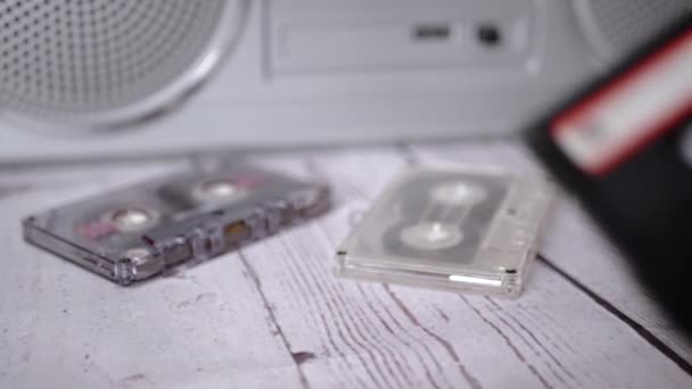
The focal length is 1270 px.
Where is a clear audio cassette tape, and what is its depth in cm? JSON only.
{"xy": [175, 220], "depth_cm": 45.3}
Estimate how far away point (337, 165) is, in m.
0.535
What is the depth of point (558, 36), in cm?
53.4
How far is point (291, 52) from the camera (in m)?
0.520
